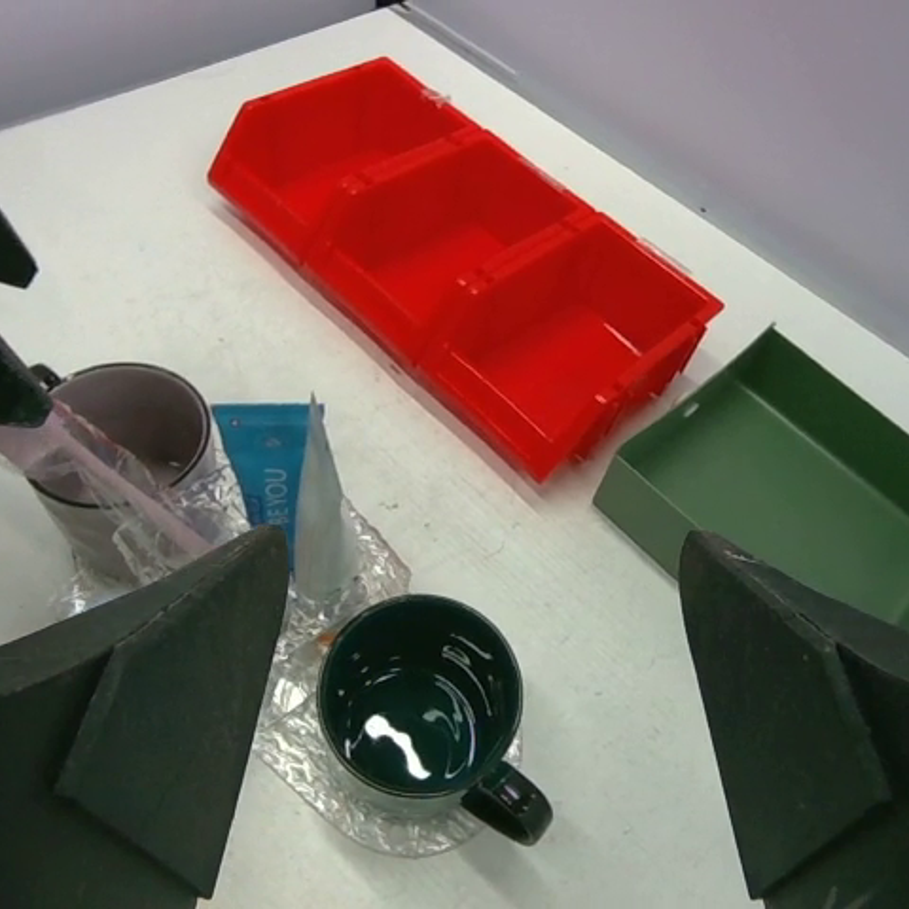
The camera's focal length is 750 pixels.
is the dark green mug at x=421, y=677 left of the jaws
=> Yes
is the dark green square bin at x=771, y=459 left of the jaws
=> No
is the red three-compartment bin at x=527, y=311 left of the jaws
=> No
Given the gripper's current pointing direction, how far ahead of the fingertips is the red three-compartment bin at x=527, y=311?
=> About 35.2 centimeters.
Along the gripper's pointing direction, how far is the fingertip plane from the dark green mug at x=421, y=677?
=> Roughly 8.3 centimeters ahead of the tips.
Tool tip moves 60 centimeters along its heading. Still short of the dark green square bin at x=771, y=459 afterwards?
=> No
